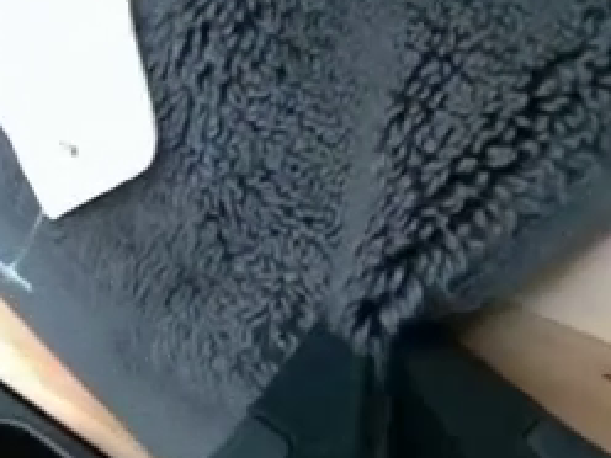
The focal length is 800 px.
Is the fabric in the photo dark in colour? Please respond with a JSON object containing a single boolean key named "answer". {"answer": true}
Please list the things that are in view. The view contains a dark grey fleecy fabric item, a white tag with a thin fastener, a light wooden surface, dark gripper-like parts at the bottom edge, and a black object in the lower left corner.
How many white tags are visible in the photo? There is one white tag visible.
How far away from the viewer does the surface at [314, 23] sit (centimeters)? Around 11.2 cm.
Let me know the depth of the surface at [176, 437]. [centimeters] Around 12.4 cm.
